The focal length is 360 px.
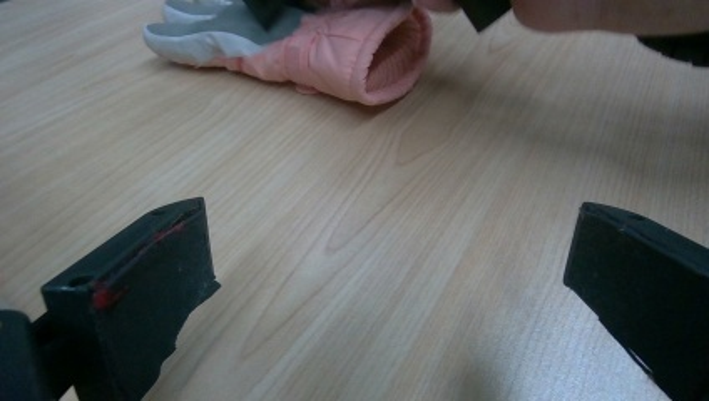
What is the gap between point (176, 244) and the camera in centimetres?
7.6

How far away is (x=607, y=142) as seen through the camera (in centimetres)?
18.5

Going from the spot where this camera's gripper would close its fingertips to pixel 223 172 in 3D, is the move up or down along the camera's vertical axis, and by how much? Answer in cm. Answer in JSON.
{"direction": "up", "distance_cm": 2.2}

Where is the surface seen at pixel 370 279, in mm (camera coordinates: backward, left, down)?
(-141, -6, 31)

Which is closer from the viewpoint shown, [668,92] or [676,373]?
[676,373]

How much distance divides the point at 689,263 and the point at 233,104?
224 mm

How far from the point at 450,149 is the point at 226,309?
0.425 feet

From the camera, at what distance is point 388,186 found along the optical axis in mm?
173

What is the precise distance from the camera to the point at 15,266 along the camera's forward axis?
6.11 inches

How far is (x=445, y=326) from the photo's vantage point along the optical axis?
0.419 ft

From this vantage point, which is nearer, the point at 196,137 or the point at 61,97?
the point at 196,137

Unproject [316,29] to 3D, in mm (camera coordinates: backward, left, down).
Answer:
(-199, 21, -94)

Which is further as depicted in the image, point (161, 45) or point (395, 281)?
point (161, 45)

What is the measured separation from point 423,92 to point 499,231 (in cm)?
10.8

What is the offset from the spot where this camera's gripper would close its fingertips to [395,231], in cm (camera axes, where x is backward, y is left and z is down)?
(-4.2, -0.8, 0.6)

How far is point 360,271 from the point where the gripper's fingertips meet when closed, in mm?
38

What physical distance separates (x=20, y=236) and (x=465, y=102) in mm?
236

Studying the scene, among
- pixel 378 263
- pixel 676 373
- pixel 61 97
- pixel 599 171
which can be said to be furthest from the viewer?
pixel 61 97

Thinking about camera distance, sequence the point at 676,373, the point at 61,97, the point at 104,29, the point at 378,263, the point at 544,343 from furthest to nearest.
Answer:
the point at 104,29 → the point at 61,97 → the point at 378,263 → the point at 544,343 → the point at 676,373

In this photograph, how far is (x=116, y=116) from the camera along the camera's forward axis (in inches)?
8.90

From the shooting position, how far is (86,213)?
0.568 feet

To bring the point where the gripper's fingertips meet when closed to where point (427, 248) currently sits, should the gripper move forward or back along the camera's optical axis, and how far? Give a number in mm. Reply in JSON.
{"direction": "forward", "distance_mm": 36}

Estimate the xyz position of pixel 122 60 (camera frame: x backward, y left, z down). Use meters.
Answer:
(-0.275, 0.177, -0.107)

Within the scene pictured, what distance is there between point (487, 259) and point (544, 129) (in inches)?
3.67

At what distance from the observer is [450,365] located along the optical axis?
119mm

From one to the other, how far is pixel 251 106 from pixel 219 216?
87 mm

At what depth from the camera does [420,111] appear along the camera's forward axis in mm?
211
